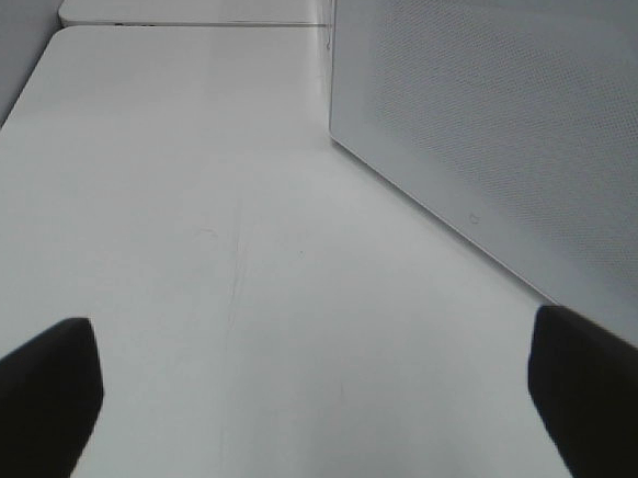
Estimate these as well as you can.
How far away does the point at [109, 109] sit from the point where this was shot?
59.8 cm
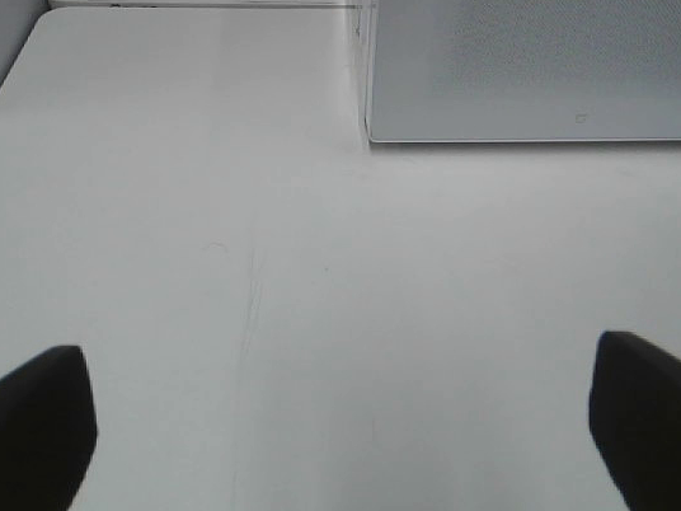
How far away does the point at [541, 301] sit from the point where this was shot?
44.5 cm
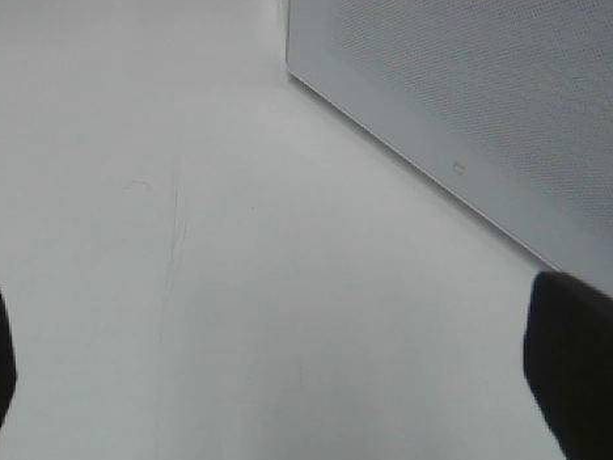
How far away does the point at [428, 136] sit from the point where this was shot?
45.7 cm
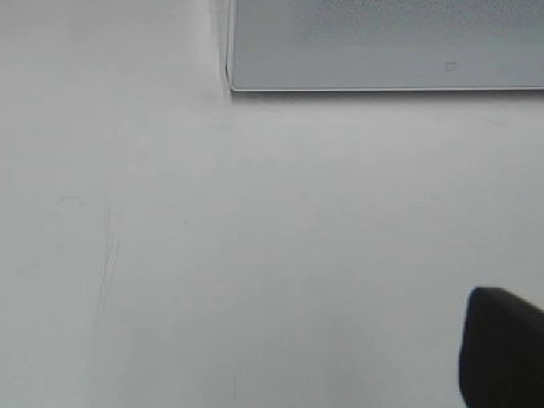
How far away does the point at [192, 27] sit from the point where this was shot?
61.5 cm
